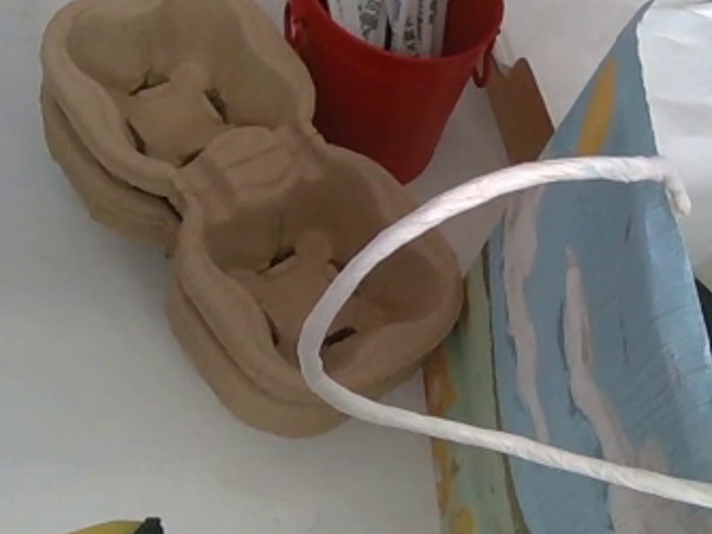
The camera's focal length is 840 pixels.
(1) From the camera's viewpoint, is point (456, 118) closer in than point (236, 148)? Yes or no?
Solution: no
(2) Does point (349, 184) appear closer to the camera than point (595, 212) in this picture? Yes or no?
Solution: no
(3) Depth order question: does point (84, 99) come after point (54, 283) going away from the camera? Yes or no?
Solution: no
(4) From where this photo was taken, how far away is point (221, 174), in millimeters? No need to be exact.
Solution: Approximately 354 millimetres.
